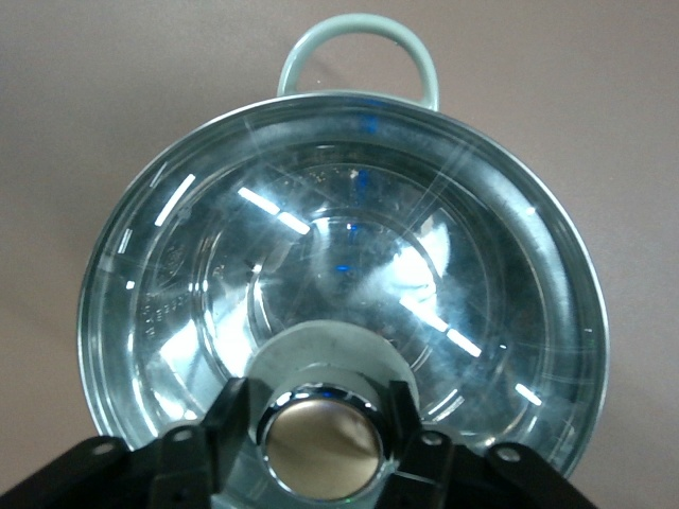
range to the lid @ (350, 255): 244 mm
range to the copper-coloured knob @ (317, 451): 135 mm
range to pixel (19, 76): 302 mm
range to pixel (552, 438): 194 mm
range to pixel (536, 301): 189 mm
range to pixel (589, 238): 299 mm
